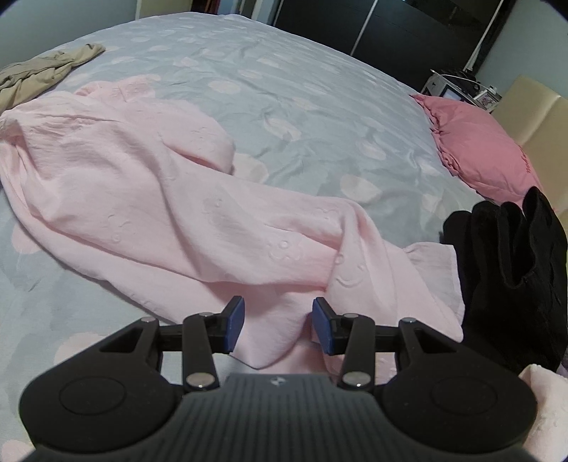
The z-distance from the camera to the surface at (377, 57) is 1.72m.
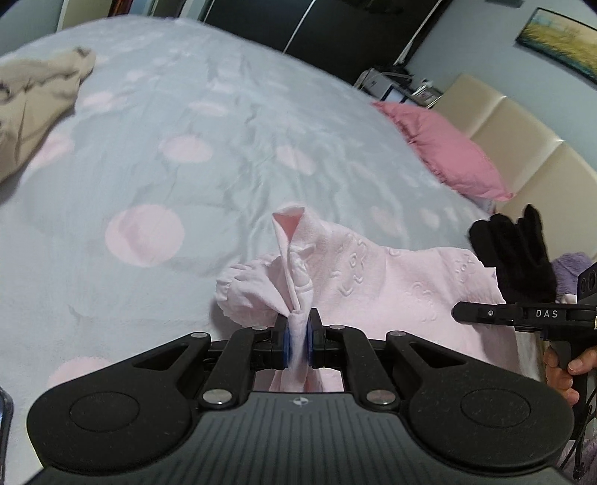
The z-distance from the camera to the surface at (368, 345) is 0.09m.
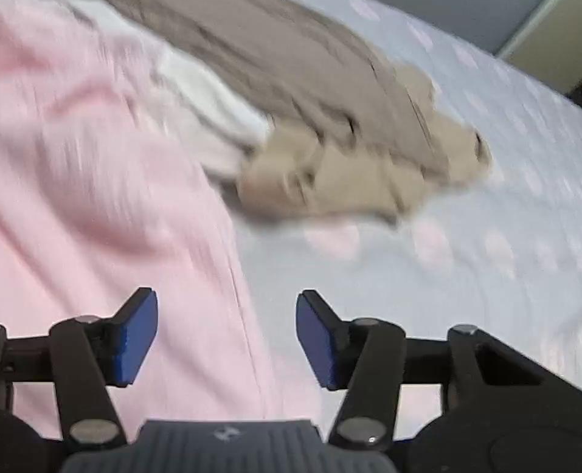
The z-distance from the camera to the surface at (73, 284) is 0.29m.
